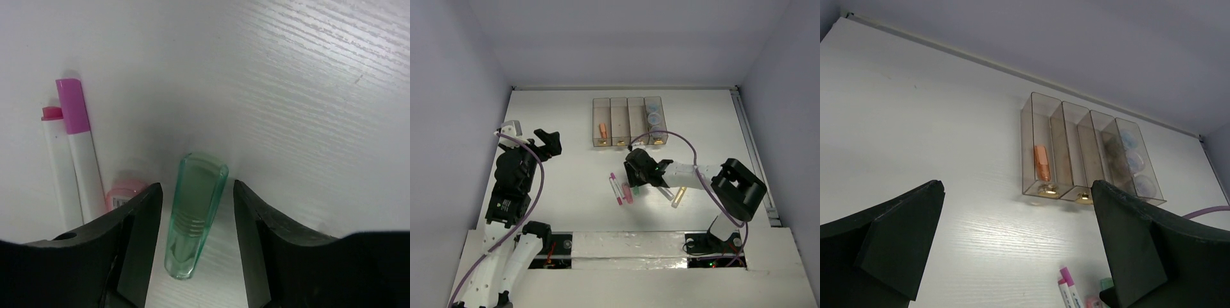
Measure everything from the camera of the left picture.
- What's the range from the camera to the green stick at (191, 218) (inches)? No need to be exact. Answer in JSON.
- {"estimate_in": 6}
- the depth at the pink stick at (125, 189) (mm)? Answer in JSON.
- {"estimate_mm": 150}
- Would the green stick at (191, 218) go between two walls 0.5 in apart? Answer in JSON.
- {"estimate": false}
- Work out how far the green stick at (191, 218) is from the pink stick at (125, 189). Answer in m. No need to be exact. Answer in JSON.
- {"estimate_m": 0.04}
